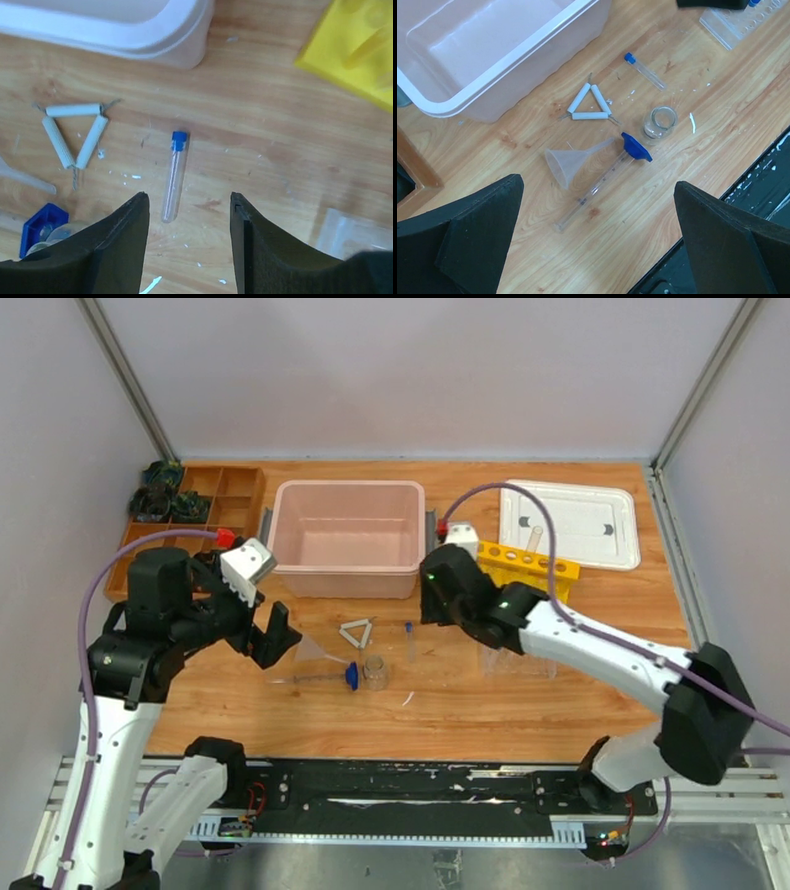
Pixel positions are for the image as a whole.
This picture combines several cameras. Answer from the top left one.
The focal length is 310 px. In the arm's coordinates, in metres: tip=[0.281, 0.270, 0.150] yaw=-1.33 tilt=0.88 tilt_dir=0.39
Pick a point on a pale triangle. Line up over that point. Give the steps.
Pale triangle: pixel (74, 133)
Spot straight below the gripper: (221, 182)
Offset right in the image ≈ -0.143 m
Offset up in the image ≈ 0.045 m
Image right, in the arm's axes = (cos(yaw), sin(yaw)) = (cos(-1.33), sin(-1.33)) = (0.238, -0.971)
Image up, in the arm's axes = (-sin(yaw), cos(yaw)) = (0.971, 0.238)
Move = offset right * image right + offset up * image up = -0.143 * (0.238, -0.971) + 0.045 * (0.971, 0.238) = (0.010, 0.150) m
Goal = tip + move = (0.281, 0.270) + (0.010, 0.150) = (0.291, 0.420) m
Distance to move = sqrt(0.010^2 + 0.150^2) = 0.150 m
Lined up before the move (within 0.02 m)? 0.150 >= 0.02, so no
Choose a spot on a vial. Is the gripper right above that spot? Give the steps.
Vial: pixel (171, 176)
Spot straight below the gripper: (221, 182)
Offset right in the image ≈ -0.046 m
Offset up in the image ≈ 0.004 m
Image right, in the arm's axes = (cos(yaw), sin(yaw)) = (cos(-1.33), sin(-1.33)) = (0.238, -0.971)
Image up, in the arm's axes = (-sin(yaw), cos(yaw)) = (0.971, 0.238)
Move = offset right * image right + offset up * image up = -0.046 * (0.238, -0.971) + 0.004 * (0.971, 0.238) = (-0.007, 0.046) m
Goal = tip + move = (0.281, 0.270) + (-0.007, 0.046) = (0.274, 0.316) m
Distance to move = sqrt((-0.007)^2 + 0.046^2) = 0.047 m
Lined up (within 0.02 m)? 0.047 >= 0.02, so no
